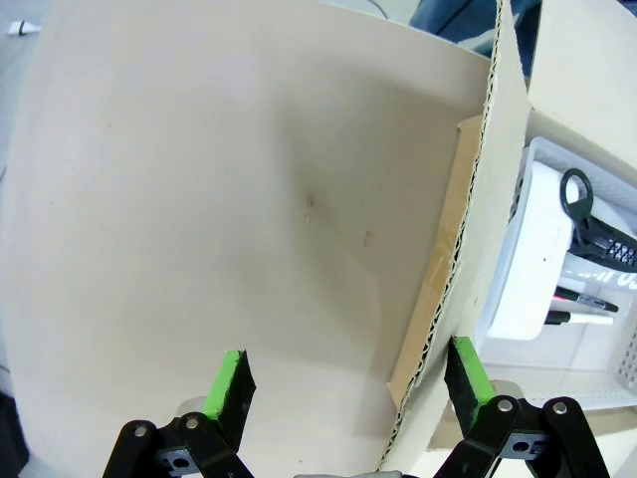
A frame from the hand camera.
Q: I need to know if the point at [227, 384] is closer than 5 centimetres to the camera. Answer yes or no.
A: no
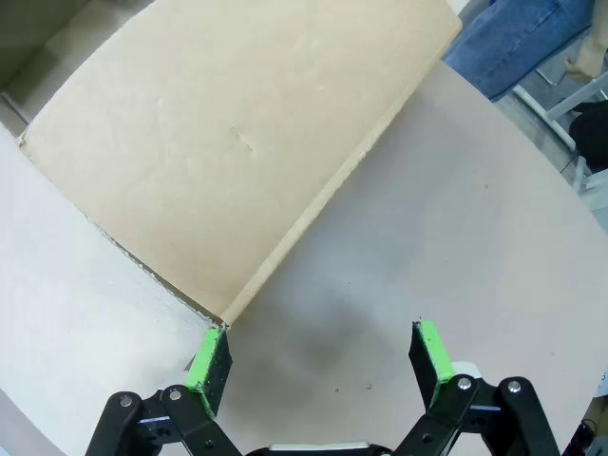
Q: I need to know if the point at [534, 209] is closer than 57 centimetres to the camera. Answer yes or no.
A: yes
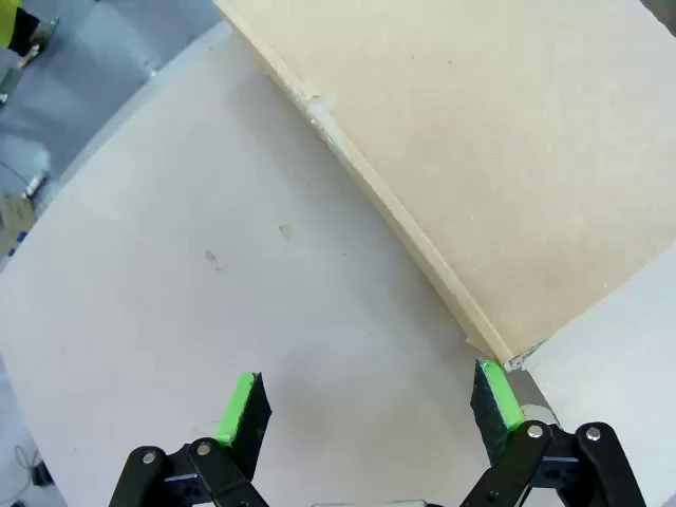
Q: I need to know if the point at [453, 194] is closer than 8 centimetres to the camera. Answer yes or no.
A: no
